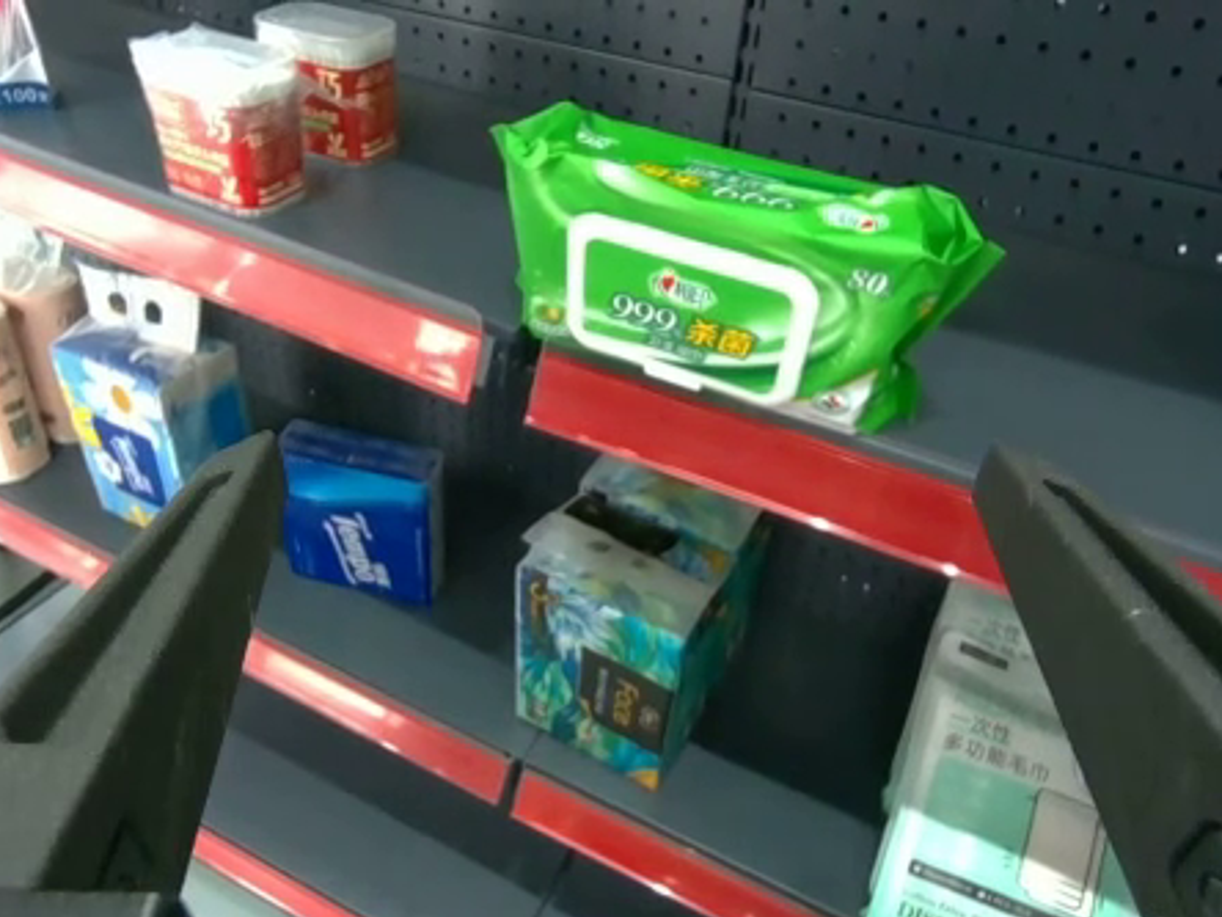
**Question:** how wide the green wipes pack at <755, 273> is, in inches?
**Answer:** About 4.1in

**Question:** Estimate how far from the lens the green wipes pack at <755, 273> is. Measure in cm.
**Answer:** About 37.1cm

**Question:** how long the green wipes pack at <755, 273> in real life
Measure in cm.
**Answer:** About 19.0cm

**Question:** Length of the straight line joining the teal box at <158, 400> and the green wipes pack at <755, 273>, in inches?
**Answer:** About 24.1in

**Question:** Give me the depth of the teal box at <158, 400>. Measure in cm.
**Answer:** About 79.9cm

